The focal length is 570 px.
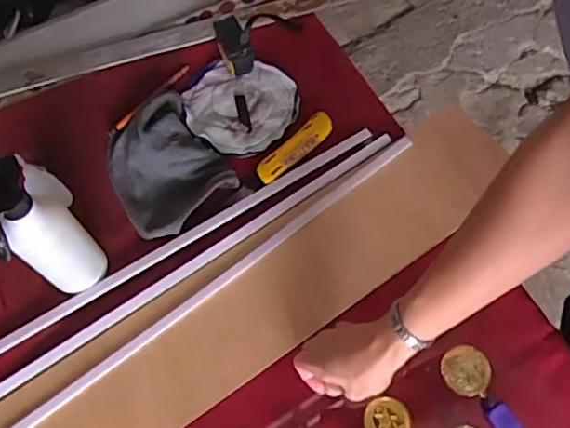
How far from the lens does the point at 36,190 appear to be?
69.9 centimetres

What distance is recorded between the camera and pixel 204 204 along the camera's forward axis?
0.724 m

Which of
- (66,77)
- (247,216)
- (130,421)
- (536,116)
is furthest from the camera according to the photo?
(536,116)

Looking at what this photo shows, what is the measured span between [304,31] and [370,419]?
550 mm

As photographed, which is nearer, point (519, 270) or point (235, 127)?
point (519, 270)

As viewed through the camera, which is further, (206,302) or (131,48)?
(131,48)

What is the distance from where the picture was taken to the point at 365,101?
79.1 centimetres

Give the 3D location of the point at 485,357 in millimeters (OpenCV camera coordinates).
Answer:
(213, 153, 604)

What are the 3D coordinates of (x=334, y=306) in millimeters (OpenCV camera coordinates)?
(58, 108, 665)

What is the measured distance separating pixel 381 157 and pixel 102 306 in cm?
39.6

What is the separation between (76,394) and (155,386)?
0.088 metres

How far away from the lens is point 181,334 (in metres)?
0.660

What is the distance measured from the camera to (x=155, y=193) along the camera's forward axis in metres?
0.751

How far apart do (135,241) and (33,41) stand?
37.5cm

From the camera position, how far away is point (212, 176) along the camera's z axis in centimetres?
73.9

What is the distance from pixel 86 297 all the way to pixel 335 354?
32.4 cm

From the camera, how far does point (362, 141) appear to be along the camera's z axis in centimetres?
76.5

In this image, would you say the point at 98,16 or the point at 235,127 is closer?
the point at 235,127

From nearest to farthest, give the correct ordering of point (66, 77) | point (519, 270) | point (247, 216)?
1. point (519, 270)
2. point (247, 216)
3. point (66, 77)

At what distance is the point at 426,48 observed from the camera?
1.757 meters

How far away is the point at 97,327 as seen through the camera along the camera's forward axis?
26.36 inches

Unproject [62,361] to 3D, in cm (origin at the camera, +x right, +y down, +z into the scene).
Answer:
(-25.6, 17.0, 65.7)

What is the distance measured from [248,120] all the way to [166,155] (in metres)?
0.126
